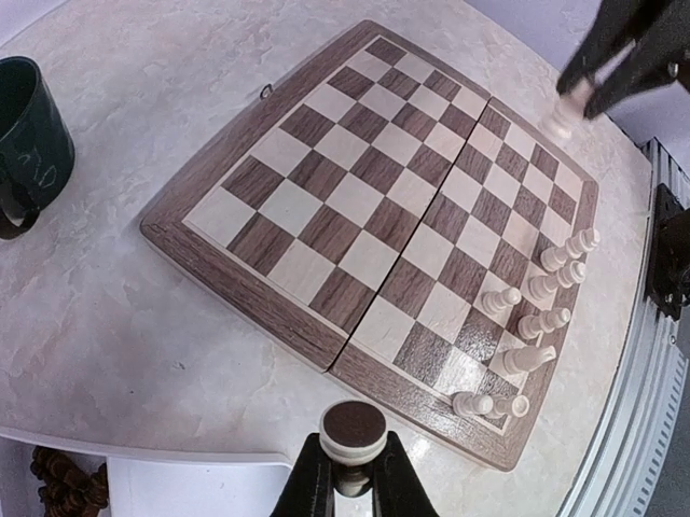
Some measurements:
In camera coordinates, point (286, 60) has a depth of 0.310m.
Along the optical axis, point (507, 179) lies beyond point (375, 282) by 0.057m.
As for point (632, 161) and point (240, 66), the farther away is point (632, 161).
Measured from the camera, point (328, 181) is 0.247m away.
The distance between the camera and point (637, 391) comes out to 0.281m.
